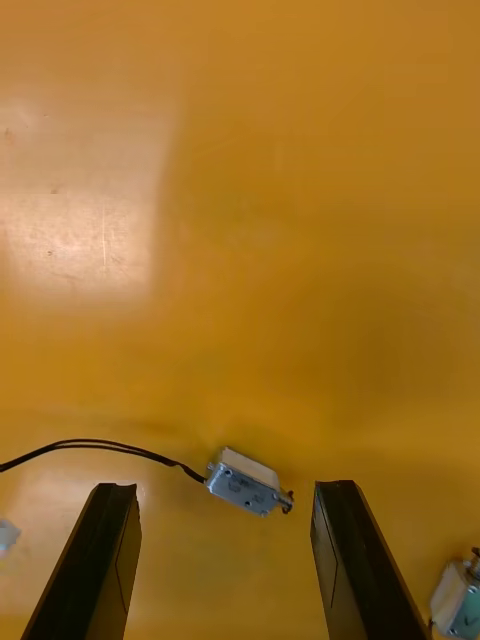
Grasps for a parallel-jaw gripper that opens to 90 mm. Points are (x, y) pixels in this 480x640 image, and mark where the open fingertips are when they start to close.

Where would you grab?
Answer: [[228, 521], [278, 433]]

